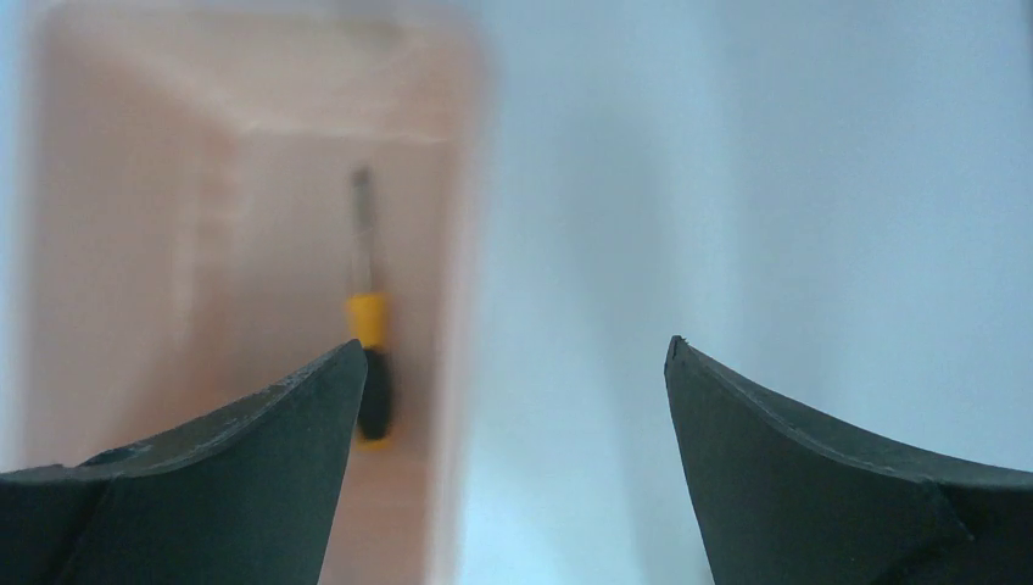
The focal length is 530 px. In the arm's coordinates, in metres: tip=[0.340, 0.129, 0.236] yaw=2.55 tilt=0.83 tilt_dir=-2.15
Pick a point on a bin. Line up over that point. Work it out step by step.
Bin: at (146, 244)
Going straight down, the gripper lands at: (520, 297)
Offset right in the image: about -0.219 m
Offset up in the image: about 0.035 m
Image right, in the arm's axes = (cos(yaw), sin(yaw)) = (cos(2.55), sin(2.55)) = (-0.830, 0.558)
Image up, in the arm's axes = (-sin(yaw), cos(yaw)) = (-0.558, -0.830)
Move = offset right * image right + offset up * image up = -0.219 * (-0.830, 0.558) + 0.035 * (-0.558, -0.830) = (0.162, -0.151) m
New position = tip + move = (0.340, 0.129) + (0.162, -0.151) = (0.502, -0.022) m
Length of the move = sqrt(0.162^2 + (-0.151)^2) = 0.221 m
Lined up to begin with (within 0.02 m)? 0.221 >= 0.02, so no
